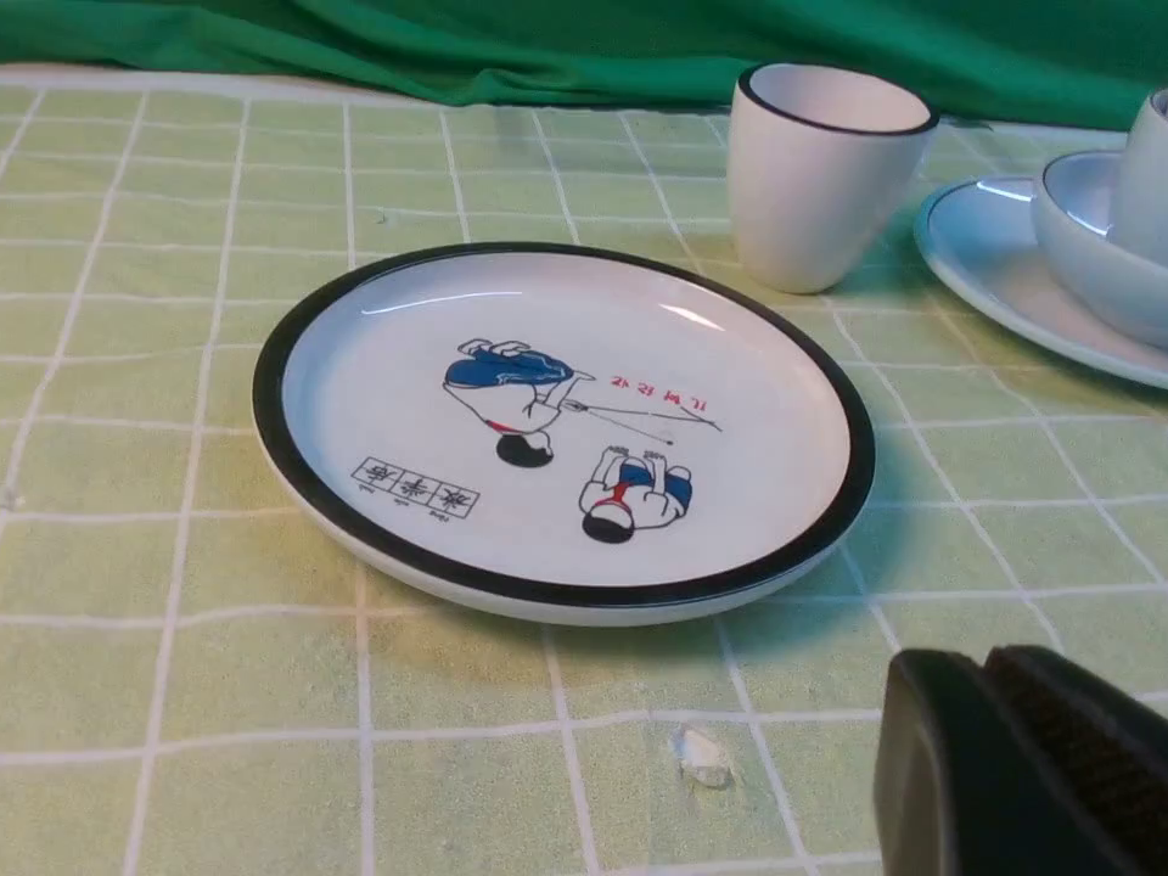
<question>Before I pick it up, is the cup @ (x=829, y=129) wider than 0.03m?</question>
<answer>yes</answer>
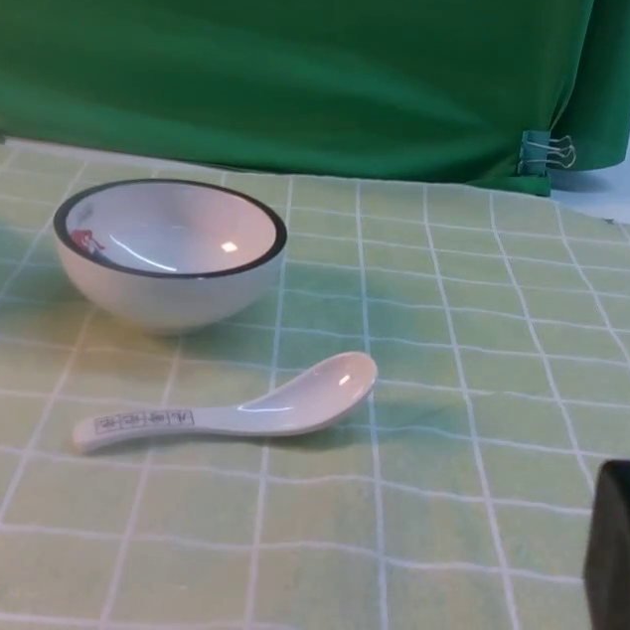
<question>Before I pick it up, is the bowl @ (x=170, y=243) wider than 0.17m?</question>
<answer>no</answer>
